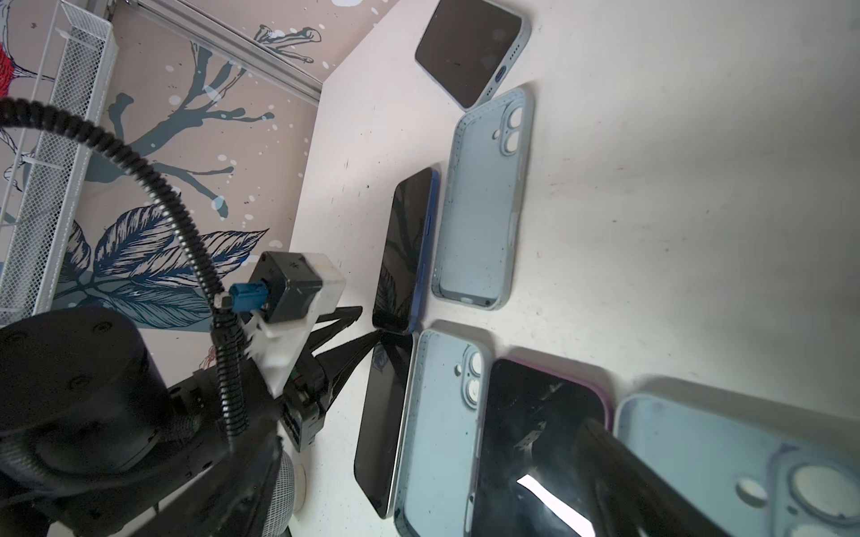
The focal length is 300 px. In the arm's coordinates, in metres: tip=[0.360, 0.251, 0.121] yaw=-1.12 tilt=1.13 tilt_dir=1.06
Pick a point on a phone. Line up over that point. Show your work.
Phone: pixel (401, 287)
Spot straight below the gripper: (581, 415)
Gap right in the picture ≈ -0.142 m
Gap up in the picture ≈ 0.094 m
Picture right, in the arm's axes = (cos(yaw), sin(yaw)) = (cos(-1.12), sin(-1.12)) = (0.436, -0.900)
Picture up, in the arm's axes = (-sin(yaw), cos(yaw)) = (0.900, 0.436)
Move = gap right × picture right + gap up × picture up = -0.142 × (0.436, -0.900) + 0.094 × (0.900, 0.436) = (0.023, 0.169) m
Goal = tip + move = (0.360, 0.251) + (0.023, 0.169) = (0.383, 0.420) m
Distance to move = √(0.023² + 0.169²) = 0.171 m
Lined up before moving (within 0.02 m)? 0.171 ≥ 0.02, so no
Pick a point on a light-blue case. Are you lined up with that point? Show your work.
Light-blue case: pixel (473, 267)
Spot straight below the gripper: (581, 415)
Gap right in the picture ≈ -0.063 m
Gap up in the picture ≈ 0.094 m
Picture right, in the arm's axes = (cos(yaw), sin(yaw)) = (cos(-1.12), sin(-1.12)) = (0.436, -0.900)
Picture up, in the arm's axes = (-sin(yaw), cos(yaw)) = (0.900, 0.436)
Move = gap right × picture right + gap up × picture up = -0.063 × (0.436, -0.900) + 0.094 × (0.900, 0.436) = (0.057, 0.098) m
Goal = tip + move = (0.360, 0.251) + (0.057, 0.098) = (0.417, 0.349) m
Distance to move = √(0.057² + 0.098²) = 0.113 m
Lined up (within 0.02 m)? 0.113 ≥ 0.02, so no
